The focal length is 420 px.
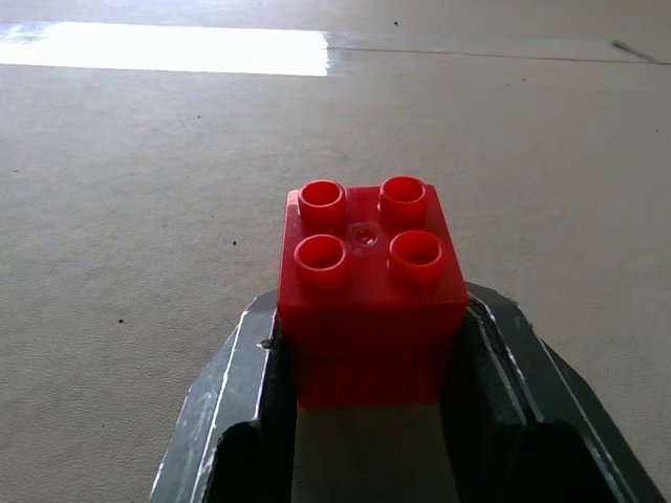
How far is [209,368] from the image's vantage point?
2.56 inches

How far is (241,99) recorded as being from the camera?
6.97 inches

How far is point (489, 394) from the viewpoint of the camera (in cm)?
6.0

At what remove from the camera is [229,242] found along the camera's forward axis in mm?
119

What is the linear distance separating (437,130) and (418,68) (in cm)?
5.5

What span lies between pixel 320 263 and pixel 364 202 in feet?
0.061

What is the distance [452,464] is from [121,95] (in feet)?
0.605

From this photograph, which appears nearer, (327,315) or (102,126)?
(327,315)

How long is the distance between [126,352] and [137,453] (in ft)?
0.079

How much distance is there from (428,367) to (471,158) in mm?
96

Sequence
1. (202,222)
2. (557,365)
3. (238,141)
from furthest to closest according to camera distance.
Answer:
(238,141)
(202,222)
(557,365)

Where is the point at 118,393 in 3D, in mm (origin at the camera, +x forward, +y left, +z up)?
(88, 44, -30)

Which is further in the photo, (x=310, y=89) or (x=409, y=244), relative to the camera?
(x=310, y=89)

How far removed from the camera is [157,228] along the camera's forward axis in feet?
0.405

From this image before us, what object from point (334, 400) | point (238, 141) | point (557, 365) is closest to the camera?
point (557, 365)

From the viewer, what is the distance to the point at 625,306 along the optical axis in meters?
0.106

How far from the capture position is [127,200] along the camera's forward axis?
0.133 m

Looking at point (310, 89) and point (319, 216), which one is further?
point (310, 89)

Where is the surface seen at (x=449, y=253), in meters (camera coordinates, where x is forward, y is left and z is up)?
(0.074, -0.021, 0.000)

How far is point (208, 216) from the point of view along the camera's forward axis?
127 millimetres

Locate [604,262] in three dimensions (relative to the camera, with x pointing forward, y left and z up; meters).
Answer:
(0.116, -0.078, -0.003)

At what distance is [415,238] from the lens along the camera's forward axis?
0.070 m

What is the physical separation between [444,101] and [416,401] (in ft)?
0.448
